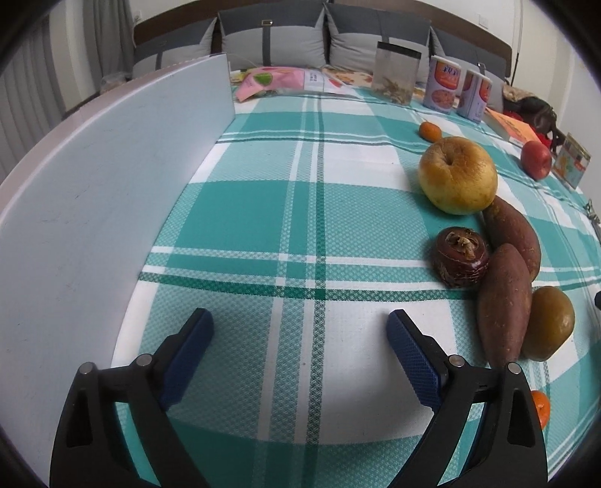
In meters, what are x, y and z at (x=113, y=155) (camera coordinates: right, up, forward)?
(-0.105, 0.053, 0.093)

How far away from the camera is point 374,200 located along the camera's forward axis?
17.0cm

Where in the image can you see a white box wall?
(94, 195)

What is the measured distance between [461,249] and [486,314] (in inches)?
1.63

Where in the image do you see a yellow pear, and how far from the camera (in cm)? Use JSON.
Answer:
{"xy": [458, 174], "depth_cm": 12.8}

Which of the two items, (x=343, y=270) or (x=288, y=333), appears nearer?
(x=288, y=333)

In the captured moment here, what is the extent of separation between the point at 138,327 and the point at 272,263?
94mm

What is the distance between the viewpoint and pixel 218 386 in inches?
3.71

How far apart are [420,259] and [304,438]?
12.4 cm

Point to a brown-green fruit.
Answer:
(549, 327)

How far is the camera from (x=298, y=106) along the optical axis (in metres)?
0.306

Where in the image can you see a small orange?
[540,408]

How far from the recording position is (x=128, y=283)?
119 mm

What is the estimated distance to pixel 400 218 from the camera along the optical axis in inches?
6.25

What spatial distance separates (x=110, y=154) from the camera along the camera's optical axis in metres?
0.091

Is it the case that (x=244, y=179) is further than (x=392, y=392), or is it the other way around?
(x=244, y=179)

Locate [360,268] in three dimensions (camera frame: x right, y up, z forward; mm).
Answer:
(38, -12, 134)

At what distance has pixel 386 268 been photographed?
0.133 m

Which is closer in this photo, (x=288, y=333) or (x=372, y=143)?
(x=288, y=333)

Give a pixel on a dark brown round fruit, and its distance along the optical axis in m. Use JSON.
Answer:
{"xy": [461, 257], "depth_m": 0.111}

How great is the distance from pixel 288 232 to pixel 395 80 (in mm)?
388

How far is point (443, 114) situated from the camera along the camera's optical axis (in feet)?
1.097
